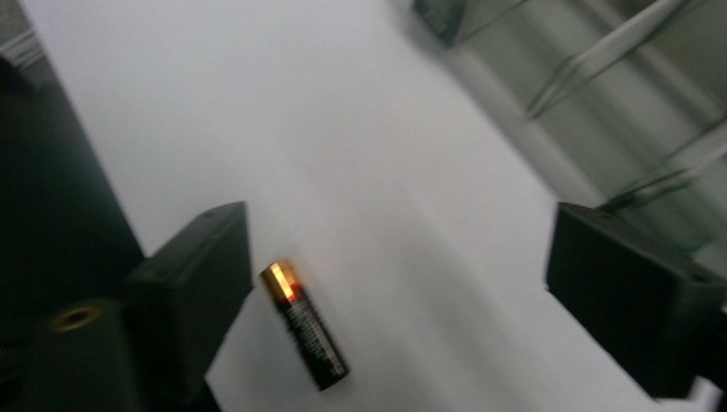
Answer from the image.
The battery at column 306, row 327 is approximately 1.2 cm in width.
The longest side of the battery at column 306, row 327 is approximately 5.0 cm.
The range from the camera to the white table at column 386, row 172 is 16.3 cm.
The white table at column 386, row 172 lies at a distance from the battery at column 306, row 327 of about 7.2 cm.
